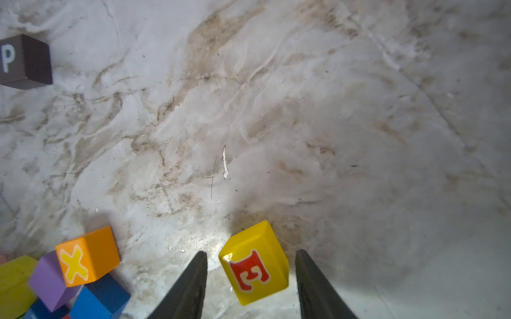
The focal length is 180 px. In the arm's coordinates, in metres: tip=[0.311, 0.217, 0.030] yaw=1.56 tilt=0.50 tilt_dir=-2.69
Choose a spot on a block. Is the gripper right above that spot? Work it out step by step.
Block: at (254, 261)
Where the gripper would land: (253, 260)
Offset right in the image ≈ 0.002 m
Offset up in the image ≈ 0.003 m
Image right, in the arm's axes = (cos(yaw), sin(yaw)) = (cos(1.56), sin(1.56)) = (0.011, 1.000)
Image up, in the arm's axes = (-sin(yaw), cos(yaw)) = (-1.000, 0.011)
Move = offset right · image right + offset up · image up = 0.002 · (0.011, 1.000) + 0.003 · (-1.000, 0.011) = (-0.003, 0.002) m
Target = tip + move = (0.311, 0.217) + (-0.003, 0.002) = (0.308, 0.219) m
Length of the move = √((-0.003)² + 0.002²) = 0.004 m
Lined up (within 0.02 m)? 0.004 < 0.02, so yes
